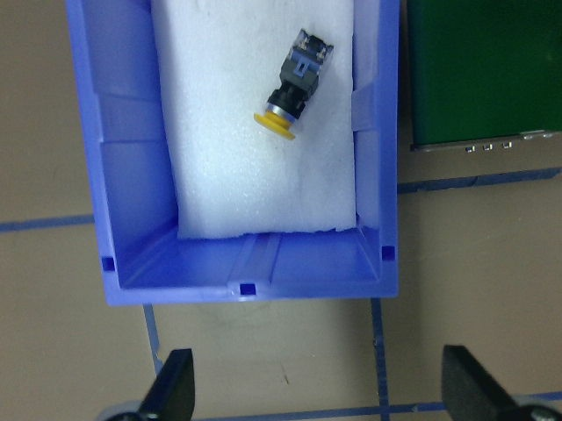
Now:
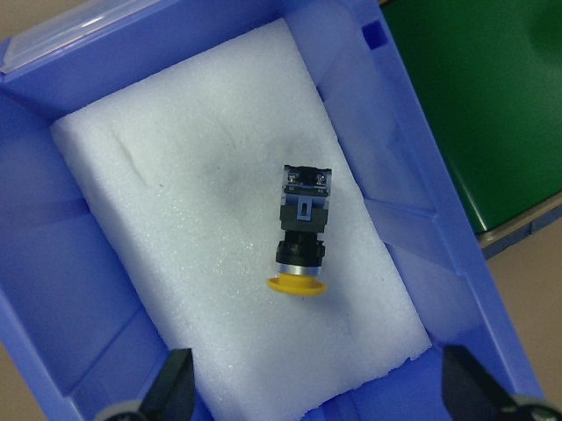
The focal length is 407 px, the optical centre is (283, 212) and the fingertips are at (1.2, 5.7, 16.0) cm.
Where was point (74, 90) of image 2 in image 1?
out of view
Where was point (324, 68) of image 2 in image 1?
out of view
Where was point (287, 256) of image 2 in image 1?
[276, 98]
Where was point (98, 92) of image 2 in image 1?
out of view
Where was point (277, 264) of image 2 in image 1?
[267, 104]
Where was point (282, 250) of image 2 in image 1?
[274, 94]
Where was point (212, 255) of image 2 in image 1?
[223, 84]
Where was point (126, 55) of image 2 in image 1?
out of view
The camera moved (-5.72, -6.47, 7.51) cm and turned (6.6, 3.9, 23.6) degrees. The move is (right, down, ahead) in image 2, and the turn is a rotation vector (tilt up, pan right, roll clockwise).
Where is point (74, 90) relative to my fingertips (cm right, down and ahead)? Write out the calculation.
Match in image 1: out of view, so can't triangulate
Depth by eye: about 24.6 cm
Right of the camera = (x - centre x) * depth / focal length = (74 - 283) * 24.6 / 407 = -12.6 cm
Down from the camera = (y - centre y) * depth / focal length = (90 - 212) * 24.6 / 407 = -7.4 cm
Offset = (right, down, depth) - fingertips = (-12.6, -7.4, 24.6) - (1.2, 5.7, 16.0) = (-13.8, -13.1, 8.6) cm
Between the fingers? no
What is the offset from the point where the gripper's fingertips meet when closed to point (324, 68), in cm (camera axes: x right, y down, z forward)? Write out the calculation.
Match in image 1: out of view, so can't triangulate
Depth by eye: about 23.6 cm
Right of the camera = (x - centre x) * depth / focal length = (324 - 283) * 23.6 / 407 = 2.4 cm
Down from the camera = (y - centre y) * depth / focal length = (68 - 212) * 23.6 / 407 = -8.3 cm
Offset = (right, down, depth) - fingertips = (2.4, -8.3, 23.6) - (1.2, 5.7, 16.0) = (1.2, -14.0, 7.6) cm
Between the fingers? no
